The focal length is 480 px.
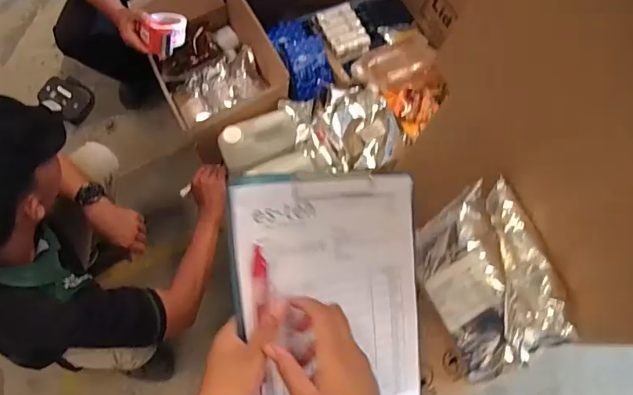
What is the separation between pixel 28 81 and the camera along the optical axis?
4.843 ft

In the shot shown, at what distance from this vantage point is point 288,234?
0.455 m

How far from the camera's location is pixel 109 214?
0.865m

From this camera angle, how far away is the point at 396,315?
52.3cm

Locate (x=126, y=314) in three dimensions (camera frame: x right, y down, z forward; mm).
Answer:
(-353, 204, 821)

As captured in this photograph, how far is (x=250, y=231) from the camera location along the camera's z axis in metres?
0.429

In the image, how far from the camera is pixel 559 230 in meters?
0.611

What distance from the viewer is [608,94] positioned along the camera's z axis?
1.728 feet

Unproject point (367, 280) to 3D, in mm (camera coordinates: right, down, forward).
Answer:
(54, 87, 502)

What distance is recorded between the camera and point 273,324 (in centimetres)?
42.3

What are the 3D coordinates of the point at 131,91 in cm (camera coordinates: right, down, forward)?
(-59.3, -36.1, 146.2)

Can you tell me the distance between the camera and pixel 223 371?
393 millimetres

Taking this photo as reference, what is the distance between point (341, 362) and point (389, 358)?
0.154 m
